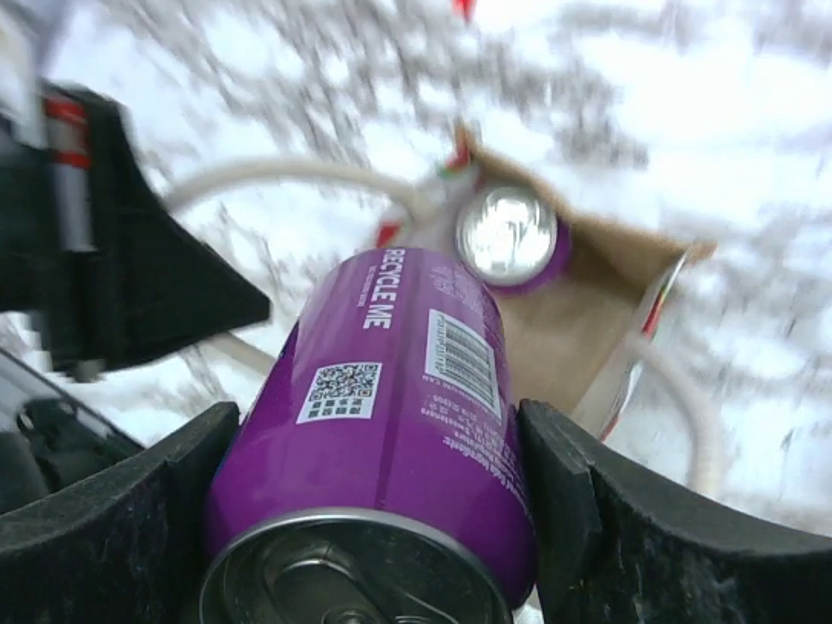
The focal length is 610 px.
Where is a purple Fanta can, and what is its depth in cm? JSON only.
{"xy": [370, 540], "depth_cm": 9.5}
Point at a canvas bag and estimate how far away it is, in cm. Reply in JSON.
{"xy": [567, 327], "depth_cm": 42.5}
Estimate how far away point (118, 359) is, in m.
0.232
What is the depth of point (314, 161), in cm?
48.9
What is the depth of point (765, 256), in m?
0.391
